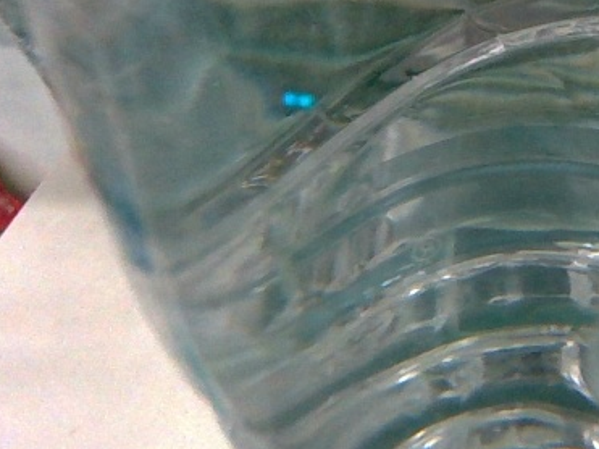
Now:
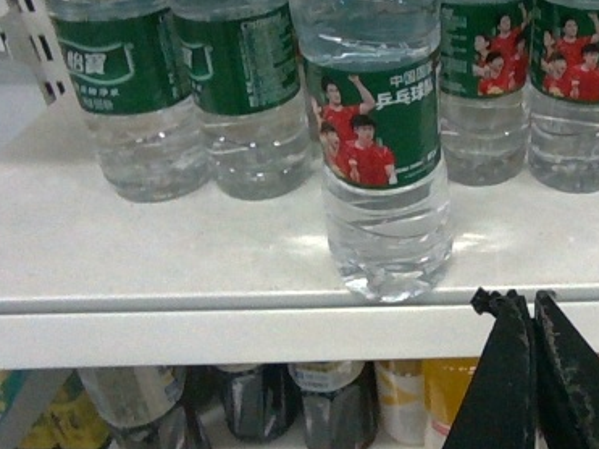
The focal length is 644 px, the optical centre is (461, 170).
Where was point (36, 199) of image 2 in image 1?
[85, 270]
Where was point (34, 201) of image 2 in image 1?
[83, 273]
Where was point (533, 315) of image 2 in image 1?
on the gripper
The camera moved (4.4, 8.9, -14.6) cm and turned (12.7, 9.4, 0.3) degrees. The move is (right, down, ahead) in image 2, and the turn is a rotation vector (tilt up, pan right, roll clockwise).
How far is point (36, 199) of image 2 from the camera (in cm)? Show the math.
Same point in image 1: (85, 270)
Lens distortion: small
Corrected for the turn = (85, 270) rotated by (-12.7, -9.4, -0.3) degrees = (-106, 451)
Shift in y = 451 - 199 = 252 px
Pixels from centre = 451 - 170 = 281 px
Depth = (focal length · move down - pixels from centre · move ahead) / shift = (644 · 8.9 - 281 · (-14.6)) / 252 = (5731.6 - (-4102.6)) / 252 = 9834.2 / 252 = 39.0 cm
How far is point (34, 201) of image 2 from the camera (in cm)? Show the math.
Same point in image 1: (83, 273)
Lens distortion: small
Corrected for the turn = (83, 273) rotated by (-12.7, -9.4, -0.3) degrees = (-109, 455)
Shift in y = 455 - 201 = 254 px
Pixels from centre = 455 - 170 = 285 px
Depth = (focal length · move down - pixels from centre · move ahead) / shift = (644 · 8.9 - 285 · (-14.6)) / 254 = (5731.6 - (-4161)) / 254 = 9892.6 / 254 = 38.9 cm
